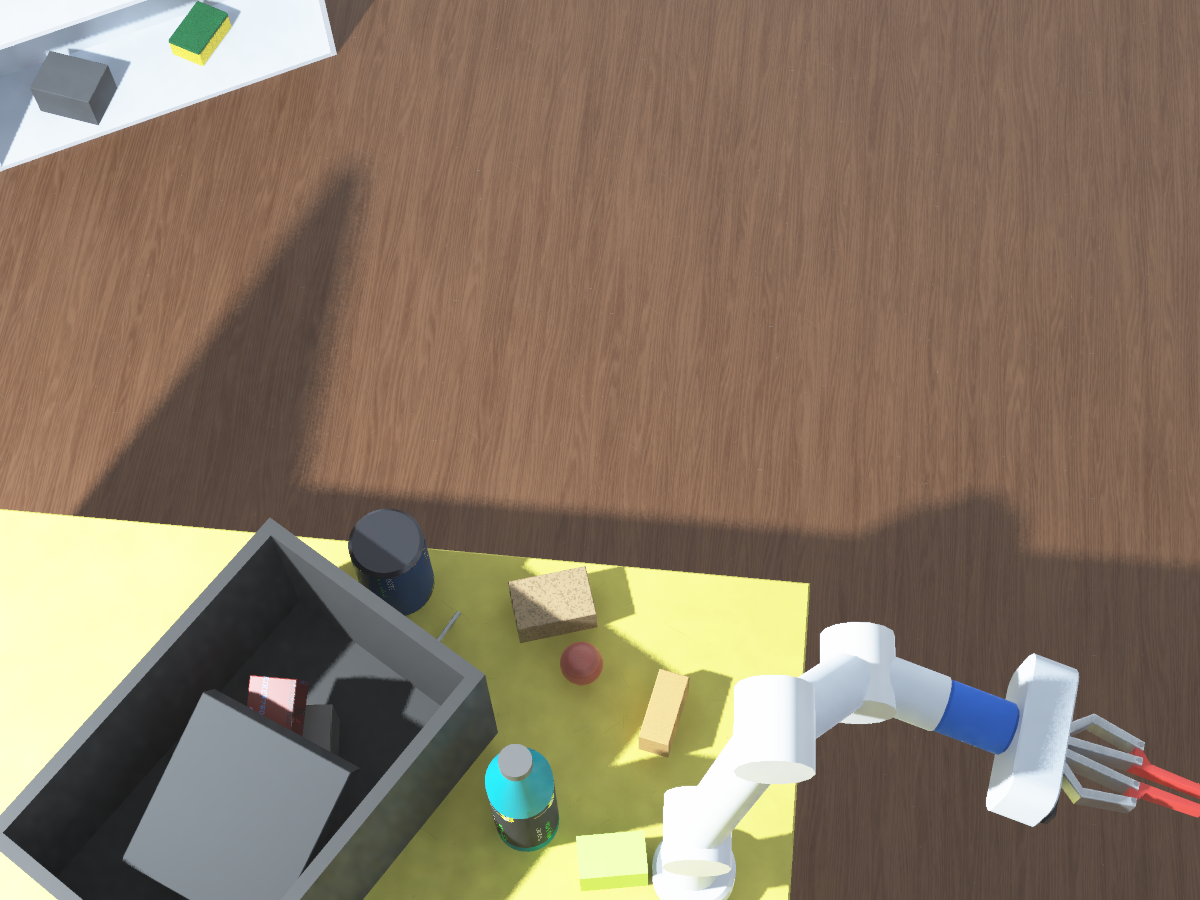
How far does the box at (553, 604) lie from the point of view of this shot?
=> 1.91 metres
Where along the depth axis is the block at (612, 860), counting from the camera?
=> 1.78 metres
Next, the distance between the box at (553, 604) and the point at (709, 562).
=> 0.82 metres
